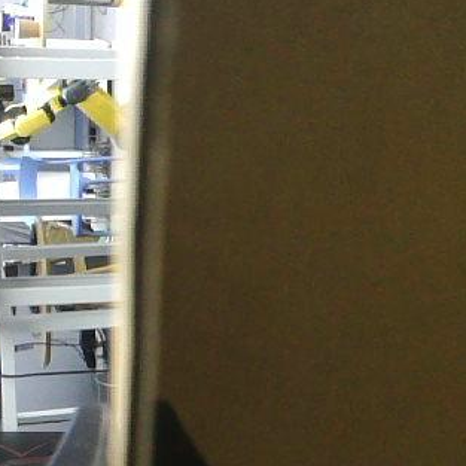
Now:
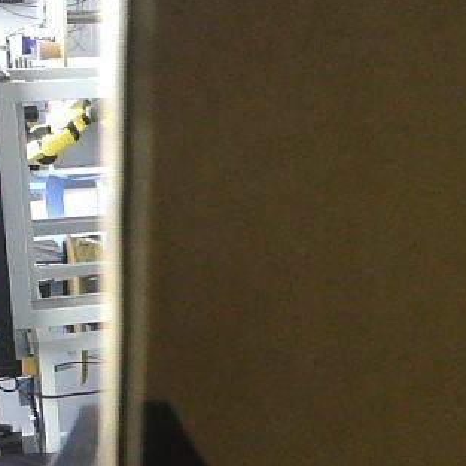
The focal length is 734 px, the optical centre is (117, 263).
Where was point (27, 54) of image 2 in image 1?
[6, 31]
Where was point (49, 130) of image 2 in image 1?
[25, 110]
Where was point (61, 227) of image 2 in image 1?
[33, 209]
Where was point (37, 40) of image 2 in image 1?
[17, 18]
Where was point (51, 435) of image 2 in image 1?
[8, 415]
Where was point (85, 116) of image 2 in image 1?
[61, 99]
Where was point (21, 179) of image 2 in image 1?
out of view
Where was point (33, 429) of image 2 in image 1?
out of view
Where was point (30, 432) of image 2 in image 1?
out of view
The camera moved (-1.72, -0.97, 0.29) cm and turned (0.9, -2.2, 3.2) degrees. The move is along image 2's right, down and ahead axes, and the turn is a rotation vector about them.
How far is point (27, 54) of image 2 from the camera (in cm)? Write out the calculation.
Match in image 1: (6, 31)
Lens distortion: small
Corrected for the turn = (6, 31) rotated by (-0.9, 2.2, -3.2) degrees = (23, 51)
Disparity in x = 23 - 27 = -4 px, too small to triangulate
Estimated depth ≈ 331.8 cm
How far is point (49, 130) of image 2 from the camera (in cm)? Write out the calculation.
Match in image 1: (25, 110)
Lens distortion: small
Corrected for the turn = (25, 110) rotated by (-0.9, 2.2, -3.2) degrees = (46, 127)
Disparity in x = 46 - 49 = -3 px, too small to triangulate
Estimated depth ≈ 335.7 cm
